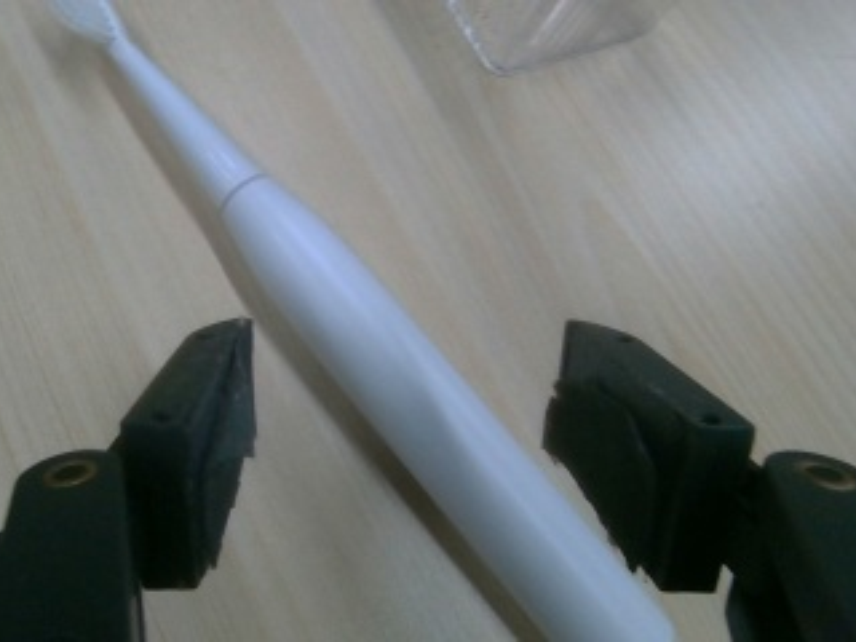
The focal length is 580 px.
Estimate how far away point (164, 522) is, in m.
0.068
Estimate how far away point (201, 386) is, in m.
0.076
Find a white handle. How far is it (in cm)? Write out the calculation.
Position in the image: (375, 333)
Edges: (403, 459), (476, 396)
Apparent size = √((476 − 403)² + (459 − 396)²) = 96 px
Physical size ≈ 2.4 cm
Distance from the camera = focal length × physical size / apparent size = 580 × 2.4 / 96 = 14.5 cm
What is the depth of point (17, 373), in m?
0.142
